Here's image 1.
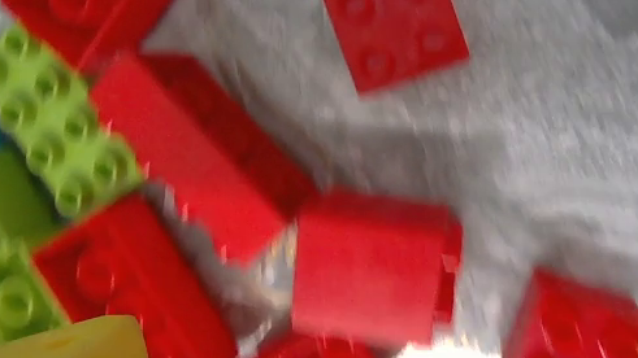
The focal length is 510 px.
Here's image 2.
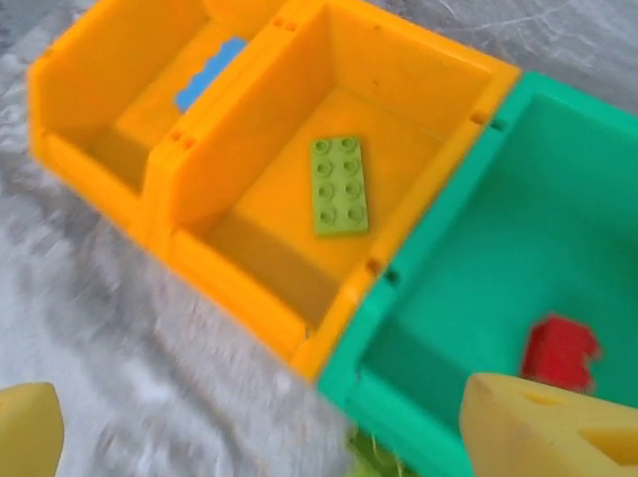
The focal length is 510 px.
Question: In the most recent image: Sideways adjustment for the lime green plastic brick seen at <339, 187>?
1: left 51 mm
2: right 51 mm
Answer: 2

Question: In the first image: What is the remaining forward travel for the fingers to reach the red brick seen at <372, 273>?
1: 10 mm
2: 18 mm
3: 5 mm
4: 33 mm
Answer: 4

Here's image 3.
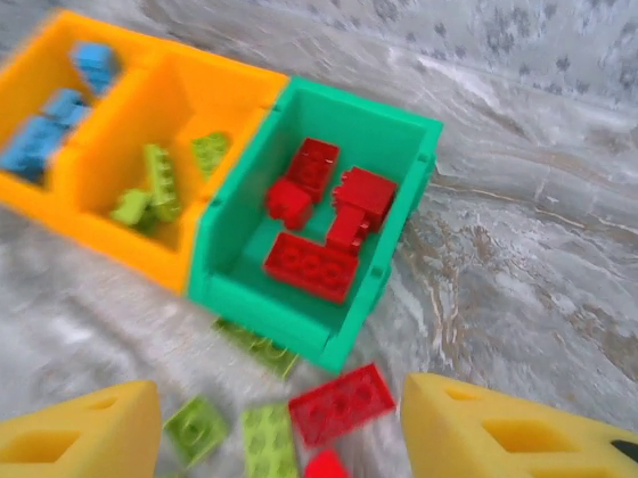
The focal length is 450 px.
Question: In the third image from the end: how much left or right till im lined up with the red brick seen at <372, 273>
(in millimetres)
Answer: left 5 mm

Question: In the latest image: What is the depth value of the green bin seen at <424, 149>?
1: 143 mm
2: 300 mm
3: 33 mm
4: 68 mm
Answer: 2

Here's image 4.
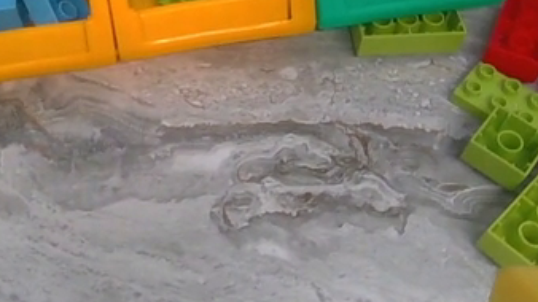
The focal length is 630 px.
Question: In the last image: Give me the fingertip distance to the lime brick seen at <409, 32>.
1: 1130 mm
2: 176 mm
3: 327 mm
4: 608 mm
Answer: 3

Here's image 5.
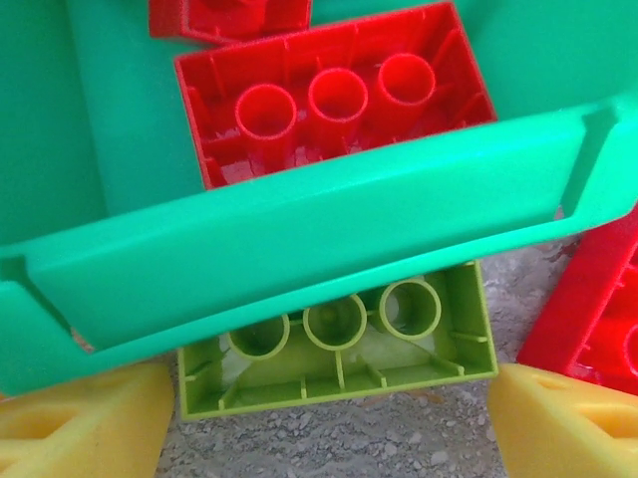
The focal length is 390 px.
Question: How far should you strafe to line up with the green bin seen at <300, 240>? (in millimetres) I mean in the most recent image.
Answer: left 5 mm

